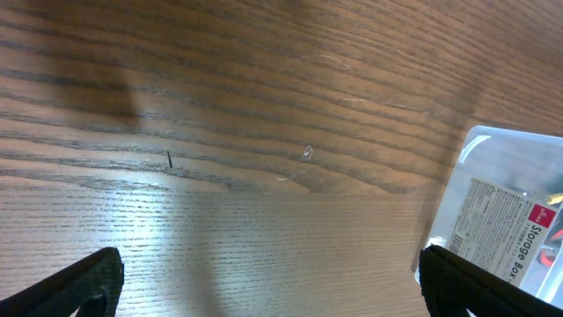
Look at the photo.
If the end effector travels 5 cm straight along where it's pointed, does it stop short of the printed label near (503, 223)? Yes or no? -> Yes.
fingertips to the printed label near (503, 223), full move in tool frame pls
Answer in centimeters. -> Right 16 cm; down 6 cm; forward 10 cm.
